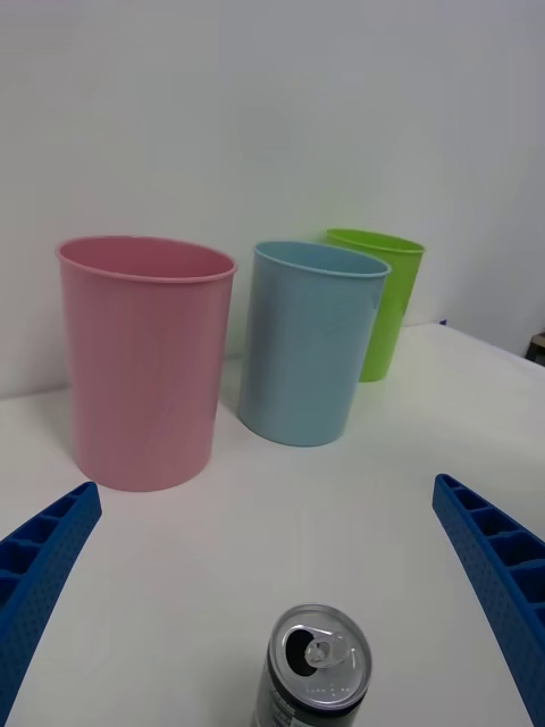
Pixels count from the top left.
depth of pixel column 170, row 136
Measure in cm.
54.4 centimeters
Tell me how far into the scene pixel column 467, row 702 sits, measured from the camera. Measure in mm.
306 millimeters
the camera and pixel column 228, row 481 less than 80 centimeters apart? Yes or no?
Yes
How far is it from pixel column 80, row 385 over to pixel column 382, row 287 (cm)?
33.5 centimeters
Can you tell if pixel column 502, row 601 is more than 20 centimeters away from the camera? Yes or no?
No
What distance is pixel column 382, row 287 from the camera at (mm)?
506 millimeters
